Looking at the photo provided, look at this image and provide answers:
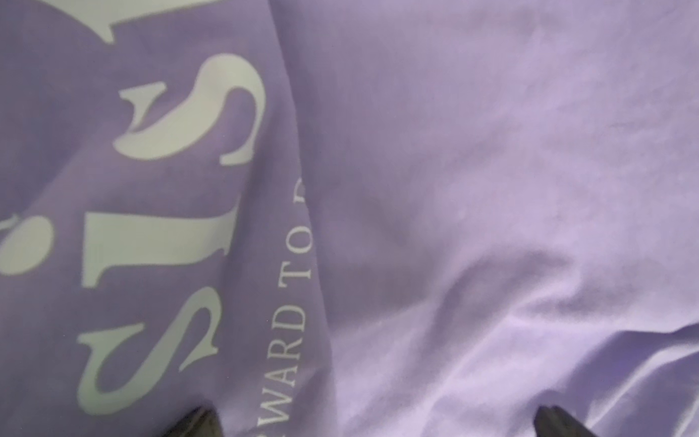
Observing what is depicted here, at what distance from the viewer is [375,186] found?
0.105m

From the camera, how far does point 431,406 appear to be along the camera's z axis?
0.124 m

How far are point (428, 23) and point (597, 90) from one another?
63 millimetres

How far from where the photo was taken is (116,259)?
0.258ft

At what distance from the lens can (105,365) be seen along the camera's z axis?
79 mm

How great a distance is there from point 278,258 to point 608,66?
12.1cm

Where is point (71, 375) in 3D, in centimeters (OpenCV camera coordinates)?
(-6.0, 3.2, 7.7)

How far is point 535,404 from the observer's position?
5.54 inches

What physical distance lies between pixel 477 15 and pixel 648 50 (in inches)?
2.34

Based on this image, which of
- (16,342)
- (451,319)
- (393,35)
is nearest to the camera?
(16,342)

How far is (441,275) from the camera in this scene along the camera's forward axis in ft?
0.383

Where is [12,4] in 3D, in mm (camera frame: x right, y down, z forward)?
(-62, -37, 70)

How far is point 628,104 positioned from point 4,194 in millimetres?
169

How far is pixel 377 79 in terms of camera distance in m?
0.099

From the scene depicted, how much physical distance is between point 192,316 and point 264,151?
4.2 centimetres

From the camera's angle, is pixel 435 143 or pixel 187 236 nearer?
pixel 187 236

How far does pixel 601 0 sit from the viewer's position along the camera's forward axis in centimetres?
10.3

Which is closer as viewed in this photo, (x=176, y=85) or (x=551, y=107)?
(x=176, y=85)

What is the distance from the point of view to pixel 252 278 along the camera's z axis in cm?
9.1

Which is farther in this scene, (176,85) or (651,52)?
(651,52)

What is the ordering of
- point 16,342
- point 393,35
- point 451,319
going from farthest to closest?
point 451,319, point 393,35, point 16,342

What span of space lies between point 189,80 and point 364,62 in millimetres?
46

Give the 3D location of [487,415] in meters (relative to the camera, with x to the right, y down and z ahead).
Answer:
(0.057, 0.077, 0.134)
